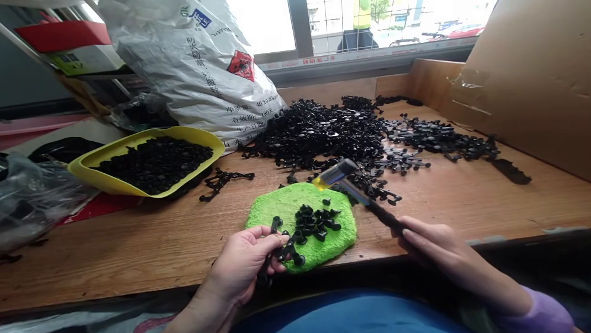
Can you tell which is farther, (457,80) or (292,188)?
(457,80)

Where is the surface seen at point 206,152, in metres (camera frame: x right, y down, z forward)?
(-0.248, -0.054, 0.538)

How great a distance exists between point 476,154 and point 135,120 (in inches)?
41.56

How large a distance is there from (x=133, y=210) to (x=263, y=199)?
32.3cm

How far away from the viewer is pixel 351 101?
71.2 cm

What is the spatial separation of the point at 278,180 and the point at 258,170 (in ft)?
0.257

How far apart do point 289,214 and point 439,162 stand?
0.384 m

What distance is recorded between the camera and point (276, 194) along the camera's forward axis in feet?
1.262

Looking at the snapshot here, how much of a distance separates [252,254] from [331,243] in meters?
0.115

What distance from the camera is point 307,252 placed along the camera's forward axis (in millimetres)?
276

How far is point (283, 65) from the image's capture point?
0.717 m

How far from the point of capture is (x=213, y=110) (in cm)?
50.5

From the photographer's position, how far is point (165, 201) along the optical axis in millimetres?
476

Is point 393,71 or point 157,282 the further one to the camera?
point 393,71

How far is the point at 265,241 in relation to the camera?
0.811ft

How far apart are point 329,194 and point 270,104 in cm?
42.1

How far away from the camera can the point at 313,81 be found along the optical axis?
88.9 cm

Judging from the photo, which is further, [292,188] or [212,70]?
[212,70]

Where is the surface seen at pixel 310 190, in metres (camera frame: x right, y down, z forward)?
(0.031, 0.063, 0.373)

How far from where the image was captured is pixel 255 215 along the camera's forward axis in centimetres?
35.0

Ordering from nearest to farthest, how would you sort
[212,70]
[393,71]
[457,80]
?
[212,70], [457,80], [393,71]

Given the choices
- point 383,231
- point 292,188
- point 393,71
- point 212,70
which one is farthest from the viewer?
point 393,71

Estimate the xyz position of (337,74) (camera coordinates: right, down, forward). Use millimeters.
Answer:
(192, -555, 799)
